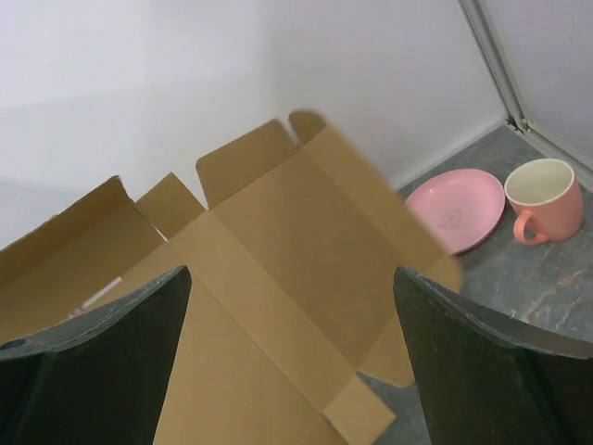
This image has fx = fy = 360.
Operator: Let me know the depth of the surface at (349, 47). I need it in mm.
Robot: 669 millimetres from the camera.
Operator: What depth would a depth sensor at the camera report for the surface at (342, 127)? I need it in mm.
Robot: 762 millimetres.
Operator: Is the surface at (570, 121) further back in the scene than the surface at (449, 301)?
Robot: Yes.
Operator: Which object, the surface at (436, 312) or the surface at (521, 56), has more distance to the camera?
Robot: The surface at (521, 56) is further away.
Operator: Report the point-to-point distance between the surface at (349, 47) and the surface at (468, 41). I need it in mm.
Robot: Close to 224 millimetres.
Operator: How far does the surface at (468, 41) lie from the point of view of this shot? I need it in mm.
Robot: Depth: 672 millimetres.
